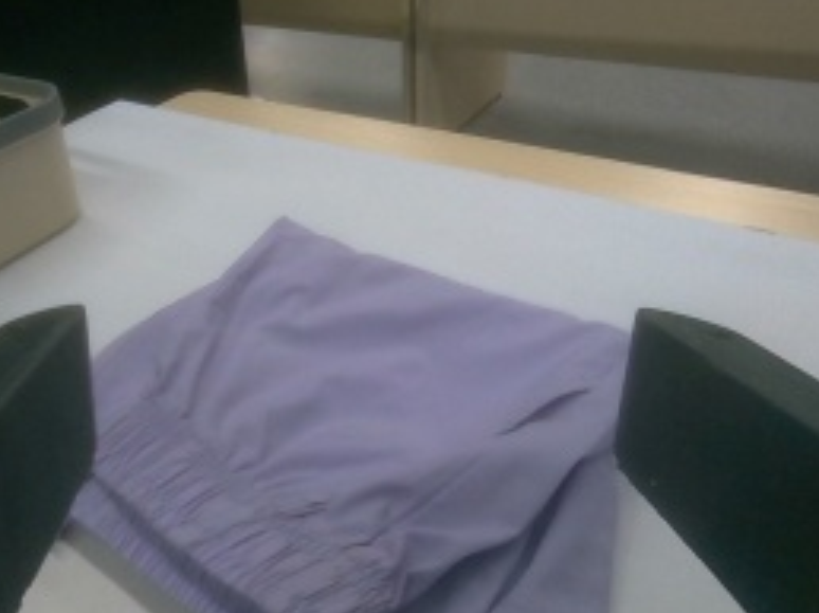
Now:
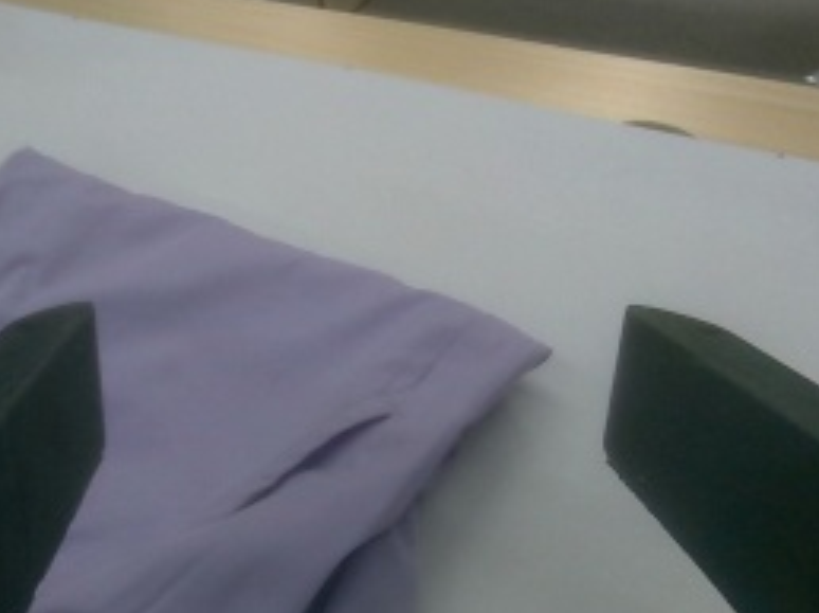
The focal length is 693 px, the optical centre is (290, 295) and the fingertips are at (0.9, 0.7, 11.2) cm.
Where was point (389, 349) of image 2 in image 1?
[580, 354]
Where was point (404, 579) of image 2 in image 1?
[609, 488]
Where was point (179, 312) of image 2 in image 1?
[415, 328]
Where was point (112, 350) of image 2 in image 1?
[374, 346]
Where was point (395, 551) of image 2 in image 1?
[601, 469]
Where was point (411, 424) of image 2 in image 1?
[605, 396]
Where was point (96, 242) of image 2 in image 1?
[345, 281]
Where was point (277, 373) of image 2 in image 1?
[493, 370]
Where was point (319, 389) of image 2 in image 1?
[527, 380]
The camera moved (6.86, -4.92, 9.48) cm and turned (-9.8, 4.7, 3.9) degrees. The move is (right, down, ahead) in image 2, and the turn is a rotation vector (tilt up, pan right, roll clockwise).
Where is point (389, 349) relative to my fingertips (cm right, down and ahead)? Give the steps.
Match in image 1: (580, 354)
Lens distortion: small
Corrected for the turn = (580, 354) rotated by (9.8, -4.7, -3.9) degrees = (515, 218)
Shift in y = 218 - 349 = -131 px
Pixels from centre = 218 - 295 = -77 px
Depth = (focal length * move down - pixels from centre * move ahead) / shift = (693 * (-4.92) - (-77) * 9.48) / (-131) = (-3409.56 - (-729.96)) / (-131) = -2679.6 / (-131) = 20.5 cm
Right of the camera = (x - centre x) * depth / focal length = (389 - 290) * 20.5 / 693 = 2.9 cm
Down from the camera = (y - centre y) * depth / focal length = (349 - 295) * 20.5 / 693 = 1.6 cm
Offset = (right, down, depth) - fingertips = (2.9, 1.6, 20.5) - (0.9, 0.7, 11.2) = (2.0, 0.9, 9.3) cm
Would closing now pinch that exact spot? no
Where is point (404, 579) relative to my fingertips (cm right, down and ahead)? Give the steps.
Match in image 1: (609, 488)
Lens distortion: small
Corrected for the turn = (609, 488) rotated by (9.8, -4.7, -3.9) degrees = (542, 342)
Shift in y = 342 - 579 = -237 px
Pixels from centre = 342 - 295 = 47 px
Depth = (focal length * move down - pixels from centre * move ahead) / shift = (693 * (-4.92) - 47 * 9.48) / (-237) = (-3409.56 - 445.56) / (-237) = -3855.12 / (-237) = 16.3 cm
Right of the camera = (x - centre x) * depth / focal length = (404 - 290) * 16.3 / 693 = 2.7 cm
Down from the camera = (y - centre y) * depth / focal length = (579 - 295) * 16.3 / 693 = 6.7 cm
Offset = (right, down, depth) - fingertips = (2.7, 6.7, 16.3) - (0.9, 0.7, 11.2) = (1.8, 6.0, 5.1) cm
Would closing now pinch that exact spot? no
